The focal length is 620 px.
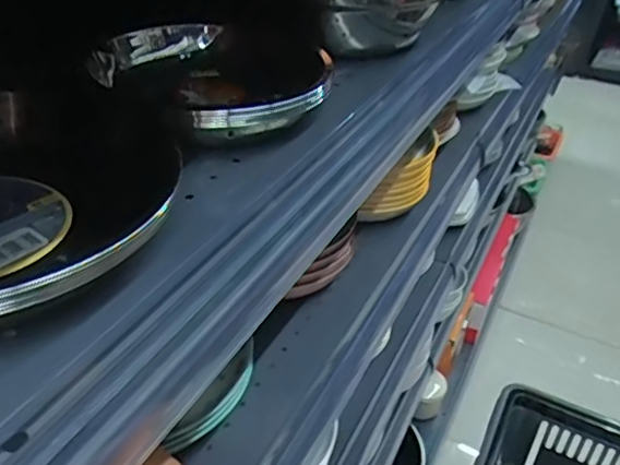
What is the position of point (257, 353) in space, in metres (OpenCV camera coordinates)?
(-0.046, 0.105, 0.538)

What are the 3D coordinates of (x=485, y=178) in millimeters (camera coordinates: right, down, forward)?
(356, -110, 1262)

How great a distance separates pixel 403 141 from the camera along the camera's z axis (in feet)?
1.556

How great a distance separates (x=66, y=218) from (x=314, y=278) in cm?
32.3

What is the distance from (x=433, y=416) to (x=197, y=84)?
1133 millimetres

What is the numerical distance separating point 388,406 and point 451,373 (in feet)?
1.785

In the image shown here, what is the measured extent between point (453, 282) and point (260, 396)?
692 mm

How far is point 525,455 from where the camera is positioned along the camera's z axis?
2.836 feet

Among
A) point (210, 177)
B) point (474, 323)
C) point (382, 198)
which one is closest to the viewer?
point (210, 177)

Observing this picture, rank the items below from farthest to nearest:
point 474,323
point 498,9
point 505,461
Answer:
point 474,323 > point 505,461 > point 498,9

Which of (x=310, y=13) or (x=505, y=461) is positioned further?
(x=505, y=461)

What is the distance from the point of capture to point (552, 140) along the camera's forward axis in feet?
7.345

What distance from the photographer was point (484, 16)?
790 mm

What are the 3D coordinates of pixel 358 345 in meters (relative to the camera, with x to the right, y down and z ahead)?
(0.054, 0.126, 0.690)

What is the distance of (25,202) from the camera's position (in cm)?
31.4

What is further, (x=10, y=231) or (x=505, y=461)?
(x=505, y=461)

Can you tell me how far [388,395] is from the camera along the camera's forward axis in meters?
0.987

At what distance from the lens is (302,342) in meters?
0.611

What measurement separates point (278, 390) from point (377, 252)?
251mm

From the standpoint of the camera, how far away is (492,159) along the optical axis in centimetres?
127.3

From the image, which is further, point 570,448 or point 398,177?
point 570,448

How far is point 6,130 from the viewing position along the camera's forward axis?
319mm

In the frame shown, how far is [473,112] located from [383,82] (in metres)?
0.511
